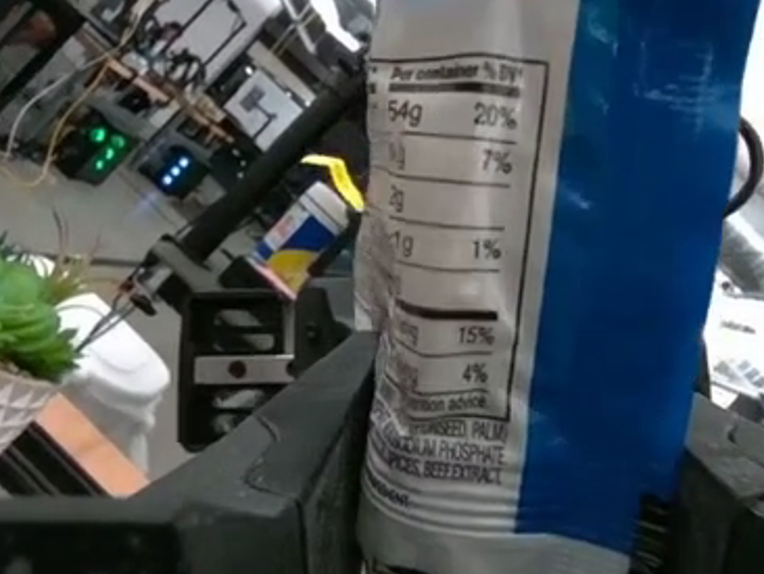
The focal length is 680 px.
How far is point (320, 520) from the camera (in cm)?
6.7
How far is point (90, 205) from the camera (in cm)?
438.1
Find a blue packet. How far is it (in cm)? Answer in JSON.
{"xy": [568, 9], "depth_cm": 6.5}
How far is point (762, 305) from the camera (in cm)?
423.2
